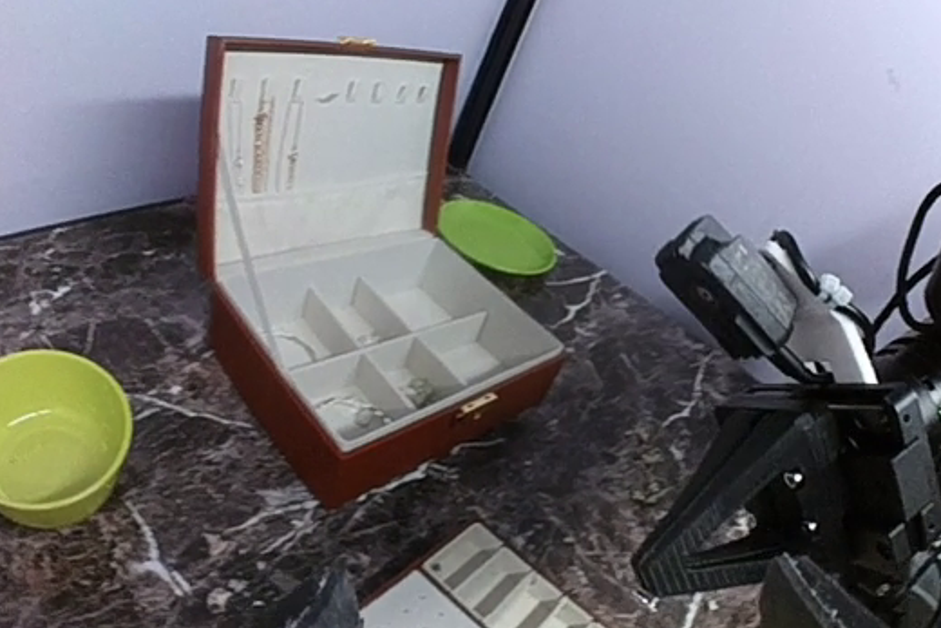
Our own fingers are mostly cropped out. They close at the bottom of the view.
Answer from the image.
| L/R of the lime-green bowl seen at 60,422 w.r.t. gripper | Left |
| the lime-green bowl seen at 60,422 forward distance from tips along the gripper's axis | 16.4 cm |
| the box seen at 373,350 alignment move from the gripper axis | 13.6 cm left, then 15.0 cm down |
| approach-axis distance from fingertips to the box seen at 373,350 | 32.4 cm |
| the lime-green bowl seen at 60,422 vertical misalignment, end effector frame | 11.7 cm down |
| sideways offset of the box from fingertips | 13.6 cm left |
